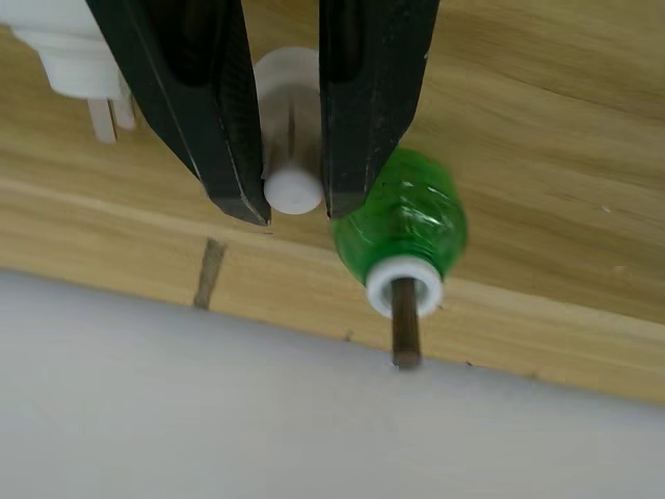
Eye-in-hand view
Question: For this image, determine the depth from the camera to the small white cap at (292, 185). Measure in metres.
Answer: 0.087

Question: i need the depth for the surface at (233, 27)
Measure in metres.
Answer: 0.068

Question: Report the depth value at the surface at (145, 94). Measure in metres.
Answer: 0.061

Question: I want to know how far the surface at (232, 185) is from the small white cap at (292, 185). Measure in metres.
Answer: 0.015

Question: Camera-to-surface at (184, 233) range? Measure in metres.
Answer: 0.192

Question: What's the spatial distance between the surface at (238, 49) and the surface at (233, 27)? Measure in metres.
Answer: 0.004

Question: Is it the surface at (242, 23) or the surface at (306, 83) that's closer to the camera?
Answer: surface at (242, 23)

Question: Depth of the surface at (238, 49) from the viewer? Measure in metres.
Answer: 0.071

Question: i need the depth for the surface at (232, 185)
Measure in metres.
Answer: 0.076

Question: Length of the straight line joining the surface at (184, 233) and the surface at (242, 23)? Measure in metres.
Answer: 0.133

